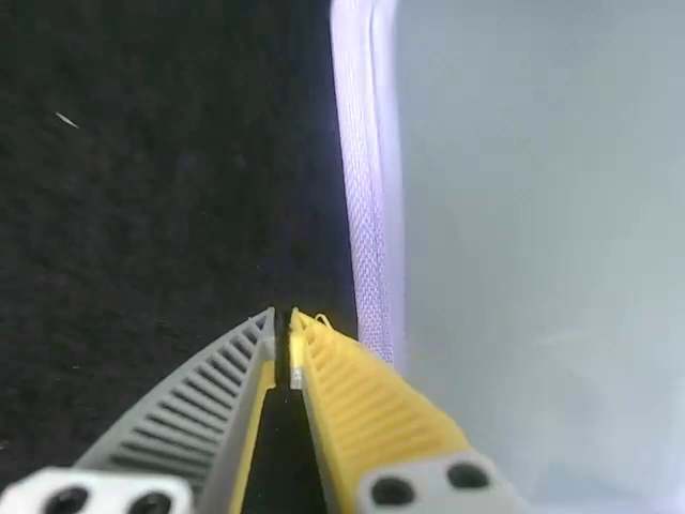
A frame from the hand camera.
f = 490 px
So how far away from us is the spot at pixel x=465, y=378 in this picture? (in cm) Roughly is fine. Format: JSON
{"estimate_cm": 18}

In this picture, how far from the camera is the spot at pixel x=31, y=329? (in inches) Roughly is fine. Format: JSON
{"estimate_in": 6}

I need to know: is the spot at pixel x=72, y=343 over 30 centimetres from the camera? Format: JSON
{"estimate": false}

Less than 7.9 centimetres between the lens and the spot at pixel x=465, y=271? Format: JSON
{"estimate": false}

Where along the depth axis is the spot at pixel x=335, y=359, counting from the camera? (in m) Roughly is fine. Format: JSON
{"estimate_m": 0.11}

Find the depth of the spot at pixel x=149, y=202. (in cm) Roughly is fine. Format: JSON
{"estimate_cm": 15}

